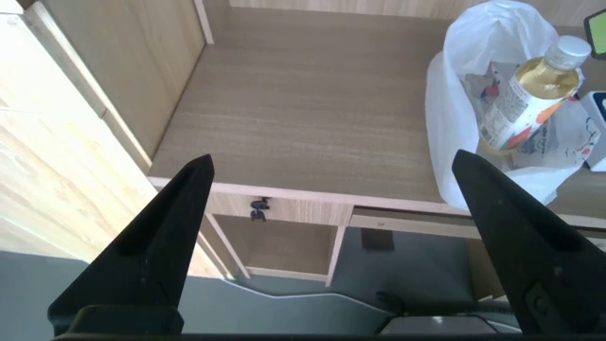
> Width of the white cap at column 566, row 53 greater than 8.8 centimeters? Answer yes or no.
No.
